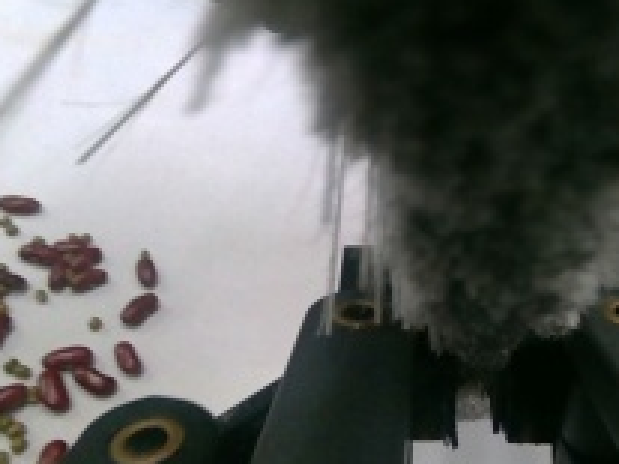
distance camera point (145, 73)
I need it in cm.
Answer:
Around 41.9 cm.
How far from the camera would you say point (270, 190) is in cm?
Answer:
Around 35.1 cm.
Can you tell how far point (497, 336) is from the camera in cm?
Answer:
Around 7.4 cm.
Out of point (515, 184) and point (16, 151), which one is the farther away?
Answer:
Point (16, 151).
Give me the depth of point (470, 214). I need it in cm.
Answer:
Around 6.2 cm.
how far away is point (306, 414) from the camera in this shot
I need it in cm.
Answer:
Around 6.5 cm.
Give an estimate of the distance between point (515, 184) and point (270, 190). I need it in cm.
Answer:
Around 29.6 cm.
Tell me the distance between point (470, 214) and point (497, 336). I need it in cm.
Answer:
Around 2.0 cm.
